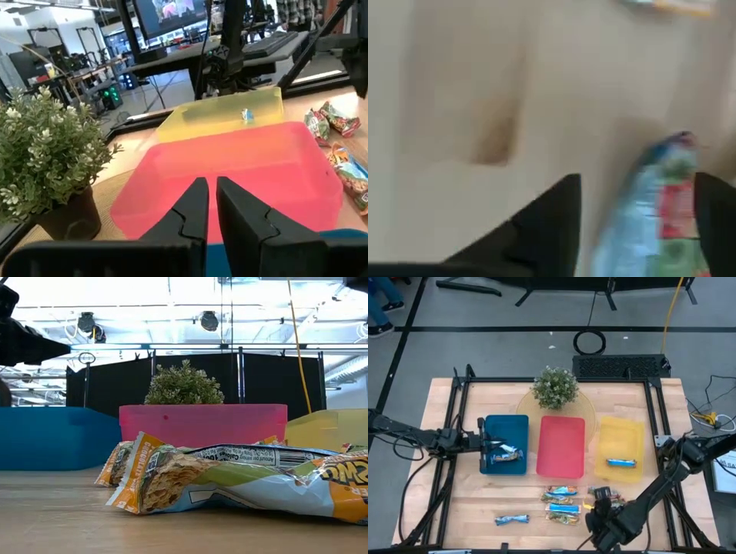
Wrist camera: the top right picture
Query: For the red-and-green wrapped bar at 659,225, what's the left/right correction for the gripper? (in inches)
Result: I'd say 0.6 in to the right.
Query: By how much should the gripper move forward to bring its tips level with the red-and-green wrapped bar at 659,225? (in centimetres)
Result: 3.8 cm forward.
